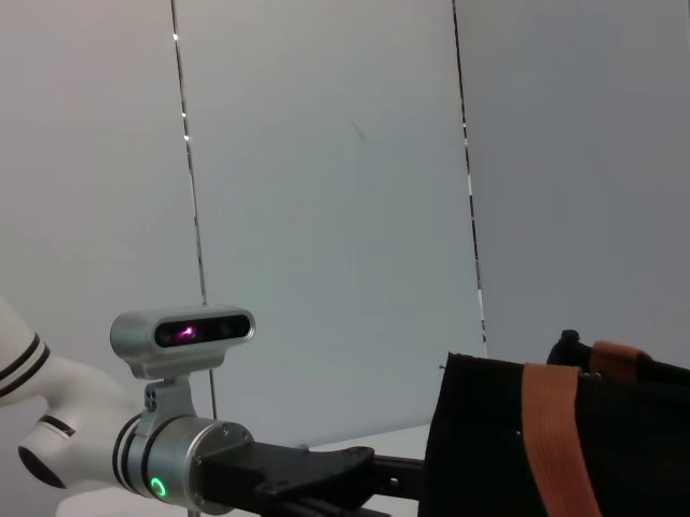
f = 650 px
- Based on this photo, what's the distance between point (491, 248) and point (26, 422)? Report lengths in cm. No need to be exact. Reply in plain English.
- The real-world distance between point (491, 248) and point (26, 422) is approximately 64 cm.
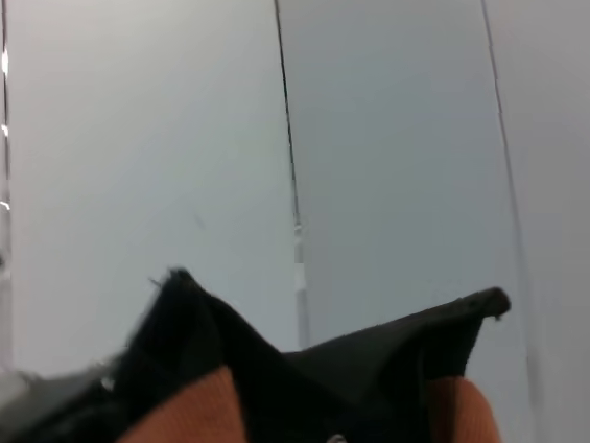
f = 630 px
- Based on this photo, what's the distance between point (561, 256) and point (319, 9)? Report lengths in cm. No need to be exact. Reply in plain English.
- The real-world distance between point (561, 256) and point (319, 9) is approximately 50 cm.
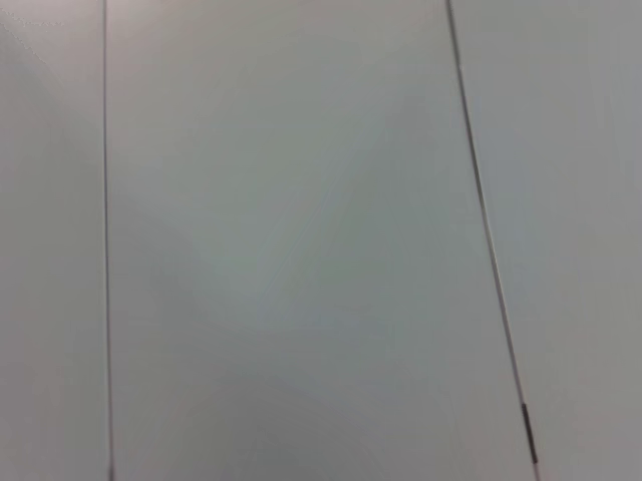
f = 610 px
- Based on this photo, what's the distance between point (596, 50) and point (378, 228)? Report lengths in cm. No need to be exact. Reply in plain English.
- The real-world distance between point (596, 50) and point (378, 228) is approximately 22 cm.
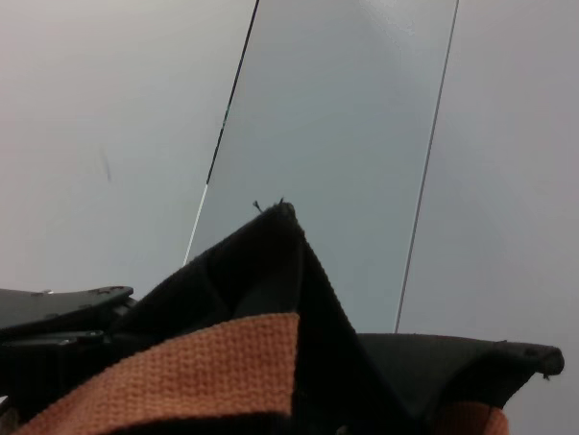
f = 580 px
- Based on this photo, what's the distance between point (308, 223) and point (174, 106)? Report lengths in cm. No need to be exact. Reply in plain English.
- The real-world distance between point (308, 223) and point (174, 106) is approximately 29 cm.
